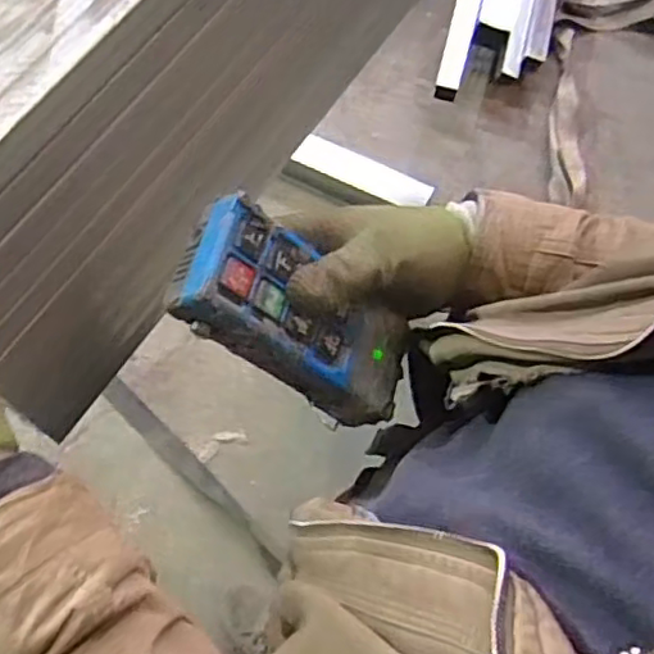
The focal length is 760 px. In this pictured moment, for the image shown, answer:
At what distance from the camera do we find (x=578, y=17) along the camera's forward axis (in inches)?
78.19

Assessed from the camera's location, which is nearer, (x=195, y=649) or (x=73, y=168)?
(x=195, y=649)

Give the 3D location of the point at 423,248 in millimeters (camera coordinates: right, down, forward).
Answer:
(58, -47, 457)

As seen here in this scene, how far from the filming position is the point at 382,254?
1.446 feet

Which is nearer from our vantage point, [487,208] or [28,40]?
[28,40]

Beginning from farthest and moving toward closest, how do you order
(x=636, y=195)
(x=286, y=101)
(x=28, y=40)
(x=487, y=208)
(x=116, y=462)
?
1. (x=636, y=195)
2. (x=116, y=462)
3. (x=286, y=101)
4. (x=487, y=208)
5. (x=28, y=40)

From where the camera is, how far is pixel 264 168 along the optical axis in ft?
2.227

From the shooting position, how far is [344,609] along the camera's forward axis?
309mm

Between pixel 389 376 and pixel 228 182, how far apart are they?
0.255 meters

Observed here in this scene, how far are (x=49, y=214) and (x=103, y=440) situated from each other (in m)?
1.159

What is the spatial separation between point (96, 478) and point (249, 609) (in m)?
0.409

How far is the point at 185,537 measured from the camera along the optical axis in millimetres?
1470

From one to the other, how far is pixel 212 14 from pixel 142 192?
0.434 feet

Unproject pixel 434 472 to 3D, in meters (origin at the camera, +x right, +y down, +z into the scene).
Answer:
(0.056, 0.076, 0.401)

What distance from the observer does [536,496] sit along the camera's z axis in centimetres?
28.9

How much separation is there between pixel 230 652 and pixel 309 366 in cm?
109.7

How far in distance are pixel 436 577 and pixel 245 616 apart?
1.235 m

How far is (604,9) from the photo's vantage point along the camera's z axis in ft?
6.568

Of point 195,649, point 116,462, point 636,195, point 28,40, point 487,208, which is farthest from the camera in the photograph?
point 636,195

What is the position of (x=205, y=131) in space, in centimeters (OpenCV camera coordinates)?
(-9.5, -15.2, 58.5)

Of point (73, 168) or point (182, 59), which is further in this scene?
point (182, 59)

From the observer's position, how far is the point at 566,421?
0.309m

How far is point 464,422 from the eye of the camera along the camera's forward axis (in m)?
0.441
